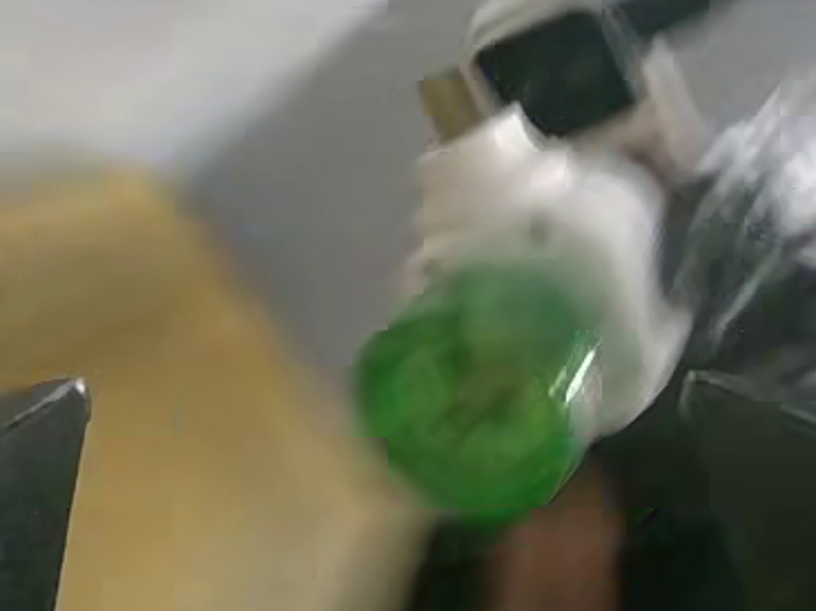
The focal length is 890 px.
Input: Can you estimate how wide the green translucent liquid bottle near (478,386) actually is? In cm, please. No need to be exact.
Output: approximately 5 cm
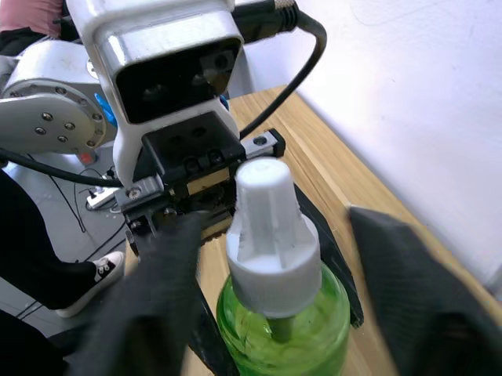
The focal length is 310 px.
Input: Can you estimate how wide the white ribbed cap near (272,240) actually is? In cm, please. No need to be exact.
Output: approximately 3 cm
